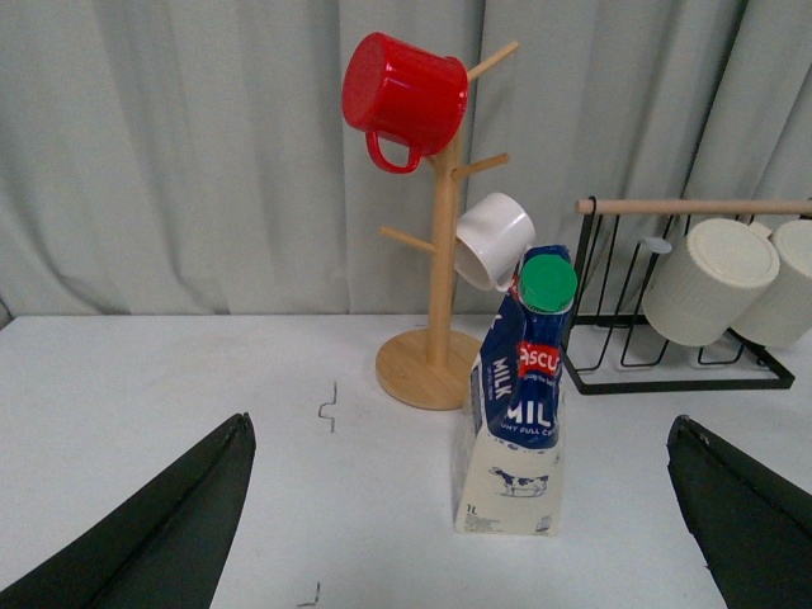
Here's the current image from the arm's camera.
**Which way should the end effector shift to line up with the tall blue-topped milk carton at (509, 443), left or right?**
right

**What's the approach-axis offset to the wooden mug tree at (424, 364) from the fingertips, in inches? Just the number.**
13.5

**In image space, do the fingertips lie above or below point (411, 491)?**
Above

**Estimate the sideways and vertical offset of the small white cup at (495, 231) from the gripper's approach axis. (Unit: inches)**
right by 2.8, down by 3.7

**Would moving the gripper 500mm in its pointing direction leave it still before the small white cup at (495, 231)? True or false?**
False

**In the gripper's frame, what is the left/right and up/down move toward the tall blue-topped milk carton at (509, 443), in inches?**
right by 2.0, down by 5.6

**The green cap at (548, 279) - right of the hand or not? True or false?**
True

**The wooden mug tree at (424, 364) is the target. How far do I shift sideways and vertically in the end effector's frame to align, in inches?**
right by 0.4, down by 9.2

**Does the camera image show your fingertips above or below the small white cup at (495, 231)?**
Below

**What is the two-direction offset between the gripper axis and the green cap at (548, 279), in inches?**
right by 2.6, down by 1.9

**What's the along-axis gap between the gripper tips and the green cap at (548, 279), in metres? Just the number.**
0.162

